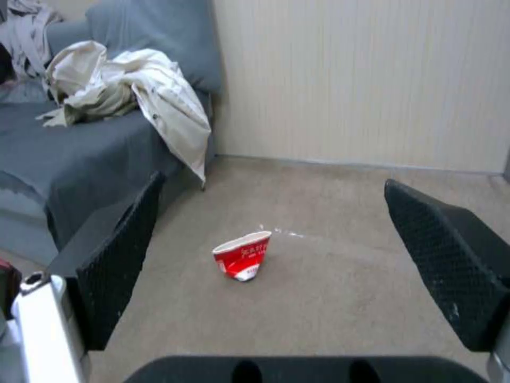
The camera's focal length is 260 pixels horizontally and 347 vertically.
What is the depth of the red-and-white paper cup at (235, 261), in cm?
69.0
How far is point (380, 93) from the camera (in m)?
0.972
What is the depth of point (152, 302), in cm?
67.7
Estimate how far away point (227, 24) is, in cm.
109.3
